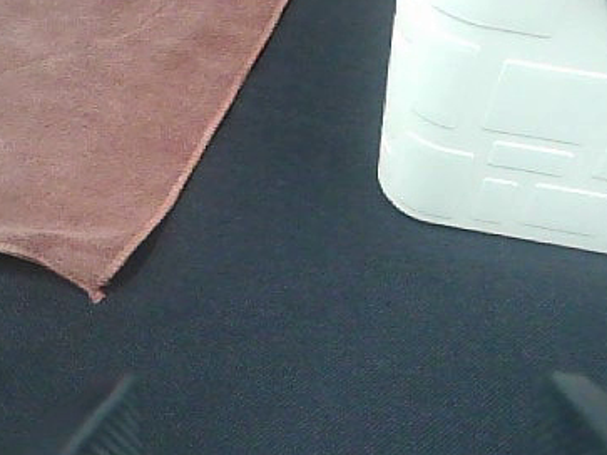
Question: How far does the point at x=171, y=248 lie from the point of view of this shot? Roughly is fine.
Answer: ~0.43 m.

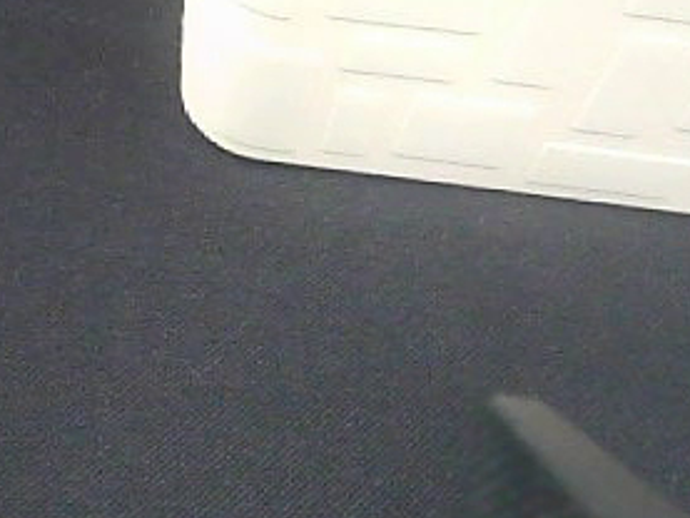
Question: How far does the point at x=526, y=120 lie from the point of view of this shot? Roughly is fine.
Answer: ~0.42 m.

